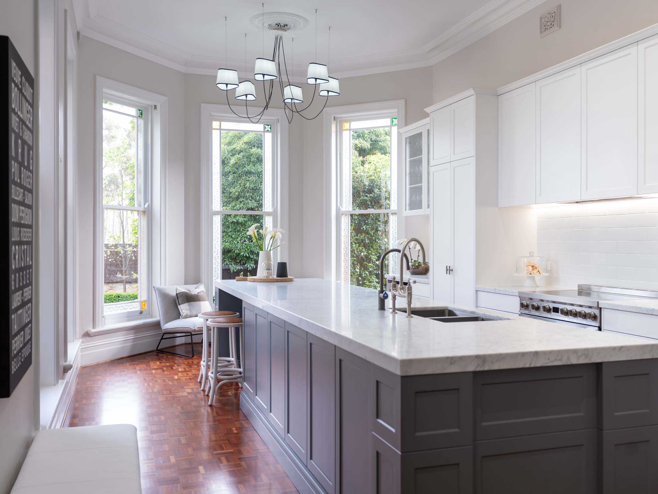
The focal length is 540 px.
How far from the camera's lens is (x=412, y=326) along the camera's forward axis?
2429 mm

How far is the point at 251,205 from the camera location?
7243 mm

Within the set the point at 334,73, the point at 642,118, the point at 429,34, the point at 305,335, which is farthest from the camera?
the point at 334,73

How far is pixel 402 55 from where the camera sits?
653cm

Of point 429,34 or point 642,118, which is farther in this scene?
point 429,34

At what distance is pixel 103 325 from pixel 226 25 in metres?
3.50

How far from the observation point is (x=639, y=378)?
203 centimetres

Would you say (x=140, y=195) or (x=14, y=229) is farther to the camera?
(x=140, y=195)

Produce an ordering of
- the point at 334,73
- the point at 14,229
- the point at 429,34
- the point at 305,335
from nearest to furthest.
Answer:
the point at 14,229 < the point at 305,335 < the point at 429,34 < the point at 334,73

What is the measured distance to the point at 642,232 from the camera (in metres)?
3.89

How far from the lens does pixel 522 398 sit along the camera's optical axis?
194 centimetres

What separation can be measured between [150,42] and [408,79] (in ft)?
10.1

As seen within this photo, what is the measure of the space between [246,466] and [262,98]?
5112mm

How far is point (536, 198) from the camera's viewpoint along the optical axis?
175 inches

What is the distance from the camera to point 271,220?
7324mm

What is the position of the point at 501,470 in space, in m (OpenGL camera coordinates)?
(0.61, -0.80, -1.91)

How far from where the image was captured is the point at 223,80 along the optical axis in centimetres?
516

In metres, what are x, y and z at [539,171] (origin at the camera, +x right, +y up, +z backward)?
(1.74, 0.62, -4.42)

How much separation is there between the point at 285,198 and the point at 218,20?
94.8 inches

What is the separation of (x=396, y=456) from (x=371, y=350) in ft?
1.22

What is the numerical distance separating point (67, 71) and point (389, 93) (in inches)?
148

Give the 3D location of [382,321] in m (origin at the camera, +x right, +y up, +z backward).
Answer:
(0.26, -0.36, -2.60)

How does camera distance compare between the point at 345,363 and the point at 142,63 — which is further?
the point at 142,63
